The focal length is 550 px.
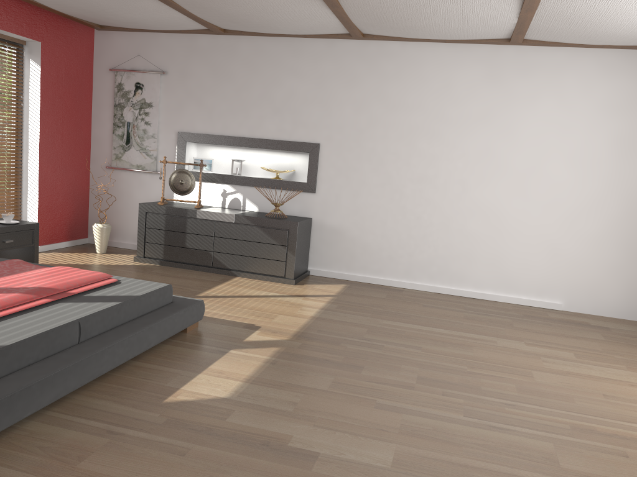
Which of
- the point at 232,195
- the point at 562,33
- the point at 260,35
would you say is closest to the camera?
the point at 562,33

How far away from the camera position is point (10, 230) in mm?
4627

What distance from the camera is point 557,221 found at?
16.9 feet

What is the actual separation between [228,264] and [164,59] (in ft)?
7.82

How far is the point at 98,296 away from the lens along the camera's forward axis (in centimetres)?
318

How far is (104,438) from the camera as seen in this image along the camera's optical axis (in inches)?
88.3

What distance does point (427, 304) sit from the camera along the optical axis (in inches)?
196

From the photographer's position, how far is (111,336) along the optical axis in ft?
9.50

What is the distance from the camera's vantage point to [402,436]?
248cm

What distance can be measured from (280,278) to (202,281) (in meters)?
0.74

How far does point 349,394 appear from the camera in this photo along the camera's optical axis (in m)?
2.89

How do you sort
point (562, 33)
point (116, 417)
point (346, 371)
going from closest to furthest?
point (116, 417) < point (346, 371) < point (562, 33)

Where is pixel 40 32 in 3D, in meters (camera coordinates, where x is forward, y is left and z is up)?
(5.39, 2.72, 2.02)

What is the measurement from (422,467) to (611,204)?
12.4ft

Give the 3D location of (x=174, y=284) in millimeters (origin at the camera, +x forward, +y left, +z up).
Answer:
(4890, 1277, -405)

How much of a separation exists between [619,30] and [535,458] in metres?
3.16

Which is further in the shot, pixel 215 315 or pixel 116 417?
pixel 215 315

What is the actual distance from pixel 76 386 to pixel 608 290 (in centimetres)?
459

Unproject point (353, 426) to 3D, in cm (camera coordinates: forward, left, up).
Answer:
(254, -16, -87)

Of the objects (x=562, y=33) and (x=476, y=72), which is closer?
(x=562, y=33)

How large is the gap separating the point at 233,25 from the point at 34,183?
259cm

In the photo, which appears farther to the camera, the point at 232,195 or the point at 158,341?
the point at 232,195

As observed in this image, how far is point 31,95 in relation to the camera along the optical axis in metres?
5.51
